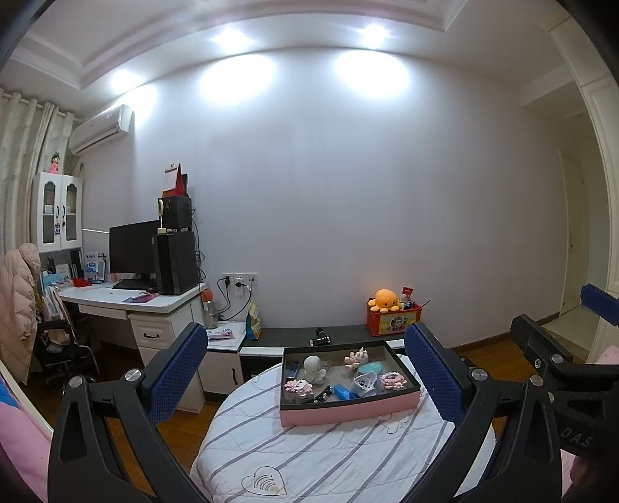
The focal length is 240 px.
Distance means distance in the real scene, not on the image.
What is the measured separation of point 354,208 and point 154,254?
4.156ft

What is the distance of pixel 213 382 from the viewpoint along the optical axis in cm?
123.8

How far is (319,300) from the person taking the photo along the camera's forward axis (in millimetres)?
1564

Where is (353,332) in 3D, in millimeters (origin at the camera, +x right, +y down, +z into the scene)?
(313, 498, 1443)

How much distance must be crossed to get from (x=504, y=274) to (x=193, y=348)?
91.06 inches

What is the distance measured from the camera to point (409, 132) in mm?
1437

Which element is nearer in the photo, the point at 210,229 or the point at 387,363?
the point at 387,363

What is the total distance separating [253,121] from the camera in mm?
1442

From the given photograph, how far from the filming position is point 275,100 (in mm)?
1422

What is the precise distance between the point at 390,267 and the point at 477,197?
95.6 cm

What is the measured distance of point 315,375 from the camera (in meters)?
0.50

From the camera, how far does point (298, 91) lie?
1.41 m

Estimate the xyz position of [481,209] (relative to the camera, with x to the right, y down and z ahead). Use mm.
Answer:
(1416, -360, 1485)

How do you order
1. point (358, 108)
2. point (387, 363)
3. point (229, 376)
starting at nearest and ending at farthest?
point (387, 363)
point (229, 376)
point (358, 108)

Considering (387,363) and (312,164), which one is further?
(312,164)

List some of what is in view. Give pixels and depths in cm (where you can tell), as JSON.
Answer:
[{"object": "pink tray", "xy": [350, 410], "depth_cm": 37.1}, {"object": "pink animal", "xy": [356, 356], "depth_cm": 55.5}, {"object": "striped white cloth", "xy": [309, 460]}, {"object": "white desk", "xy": [128, 305], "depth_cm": 102.2}]

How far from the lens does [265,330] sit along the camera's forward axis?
153.2cm

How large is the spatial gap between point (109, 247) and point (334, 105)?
1.97 m
